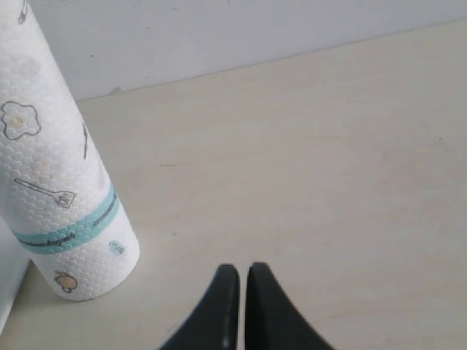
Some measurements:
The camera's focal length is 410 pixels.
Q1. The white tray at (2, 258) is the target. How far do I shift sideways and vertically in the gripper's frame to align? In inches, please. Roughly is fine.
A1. 9in to the left; 5in down

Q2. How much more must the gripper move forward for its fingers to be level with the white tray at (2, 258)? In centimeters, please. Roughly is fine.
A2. Around 24cm

